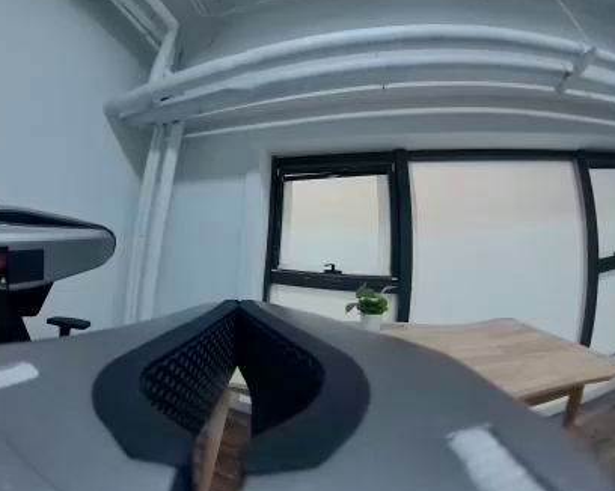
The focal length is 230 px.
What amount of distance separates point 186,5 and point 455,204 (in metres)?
2.697

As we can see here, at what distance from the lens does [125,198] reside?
137.2cm

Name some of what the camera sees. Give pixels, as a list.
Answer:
- table (502,350)

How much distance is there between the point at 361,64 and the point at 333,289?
1.349m

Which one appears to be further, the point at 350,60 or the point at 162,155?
the point at 162,155

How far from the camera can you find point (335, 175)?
157.5 centimetres

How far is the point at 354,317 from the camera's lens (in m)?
1.589

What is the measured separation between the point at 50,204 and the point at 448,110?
250.4 cm

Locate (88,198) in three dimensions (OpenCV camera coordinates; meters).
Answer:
(-1.448, -0.249, 1.055)

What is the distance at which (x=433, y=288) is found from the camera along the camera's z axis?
148.6cm

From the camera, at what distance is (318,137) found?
1.314m

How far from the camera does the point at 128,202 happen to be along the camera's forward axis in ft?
4.625

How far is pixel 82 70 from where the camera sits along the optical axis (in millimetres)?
731

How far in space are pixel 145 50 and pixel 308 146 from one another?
1.744m

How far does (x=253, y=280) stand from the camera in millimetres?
1406

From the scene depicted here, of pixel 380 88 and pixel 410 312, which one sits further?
pixel 410 312

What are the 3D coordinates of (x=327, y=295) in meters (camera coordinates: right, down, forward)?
(0.142, 0.343, 1.616)

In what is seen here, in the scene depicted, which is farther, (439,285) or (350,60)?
(439,285)
